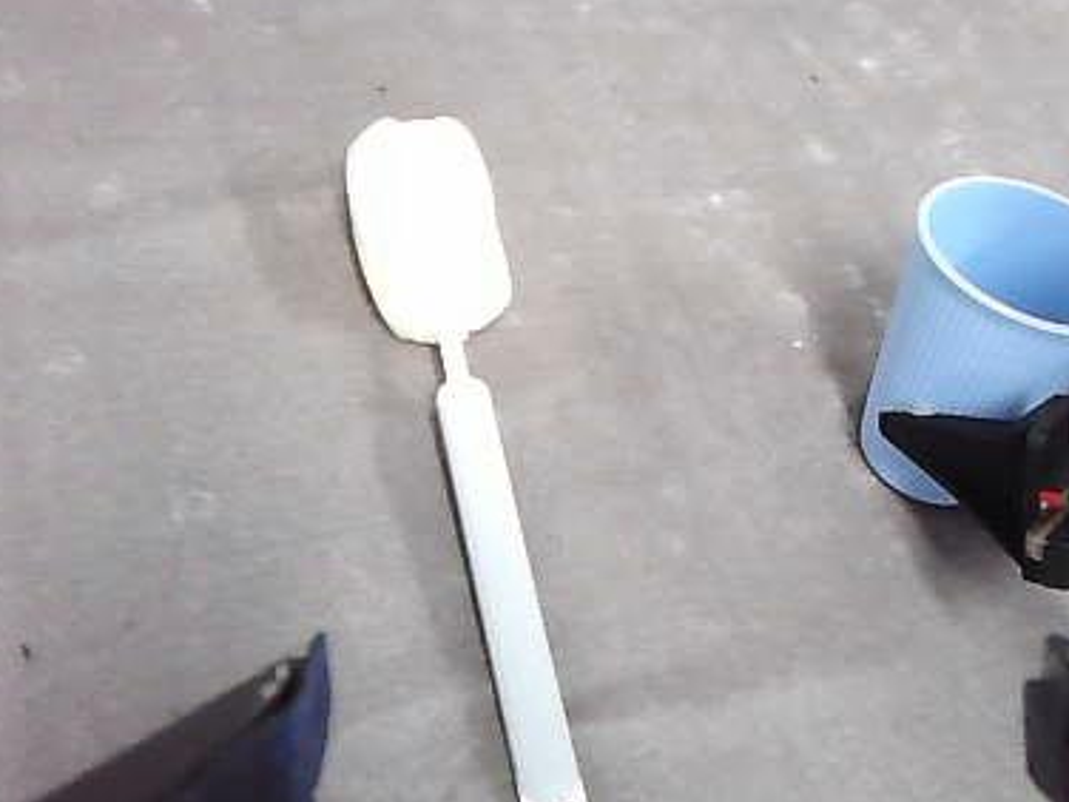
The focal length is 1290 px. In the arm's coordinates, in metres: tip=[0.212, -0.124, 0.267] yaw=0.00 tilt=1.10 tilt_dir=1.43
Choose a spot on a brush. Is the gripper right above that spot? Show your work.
Brush: pixel (481, 536)
Where the gripper would land: below the image
Error right in the image ≈ -0.005 m
Error up in the image ≈ 0.183 m
Image right, in the arm's axes = (cos(yaw), sin(yaw)) = (cos(0.00), sin(0.00)) = (1.000, 0.000)
Image up, in the arm's axes = (-sin(yaw), cos(yaw)) = (0.000, 1.000)
Move = error right × image right + error up × image up = -0.005 × (1.000, 0.000) + 0.183 × (0.000, 1.000) = (-0.005, 0.183) m
Target = tip + move = (0.212, -0.124) + (-0.005, 0.183) = (0.207, 0.059) m
Length of the move = √((-0.005)² + 0.183²) = 0.183 m
Lined up (within 0.02 m)? 0.183 ≥ 0.02, so no
